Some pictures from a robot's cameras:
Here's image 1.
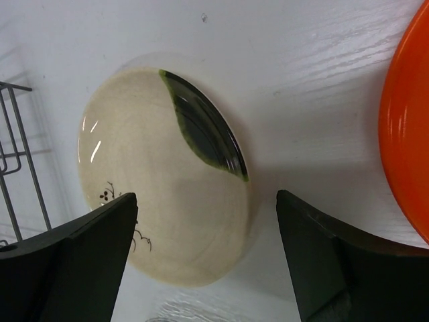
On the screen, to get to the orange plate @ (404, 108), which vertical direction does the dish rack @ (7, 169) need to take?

up

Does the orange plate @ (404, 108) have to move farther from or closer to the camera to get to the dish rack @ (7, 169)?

farther

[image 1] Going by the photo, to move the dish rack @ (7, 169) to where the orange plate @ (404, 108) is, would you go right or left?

right

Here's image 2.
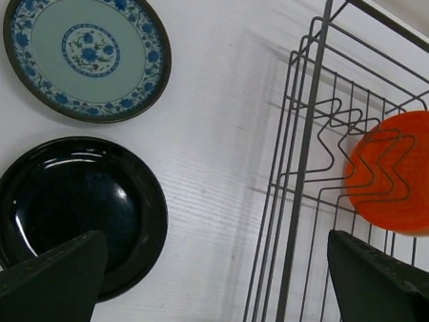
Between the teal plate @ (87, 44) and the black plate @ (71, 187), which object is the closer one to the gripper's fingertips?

black plate

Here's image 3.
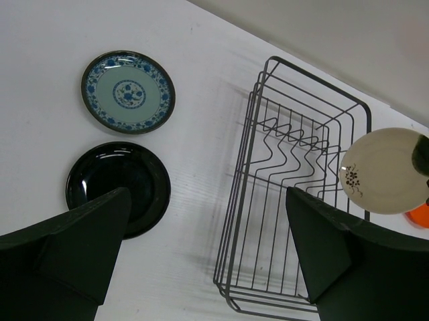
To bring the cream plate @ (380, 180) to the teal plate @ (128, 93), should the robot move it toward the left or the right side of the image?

left

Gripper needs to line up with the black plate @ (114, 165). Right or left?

left

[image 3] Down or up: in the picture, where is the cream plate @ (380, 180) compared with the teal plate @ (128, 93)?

down

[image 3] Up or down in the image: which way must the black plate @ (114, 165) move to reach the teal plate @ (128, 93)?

up

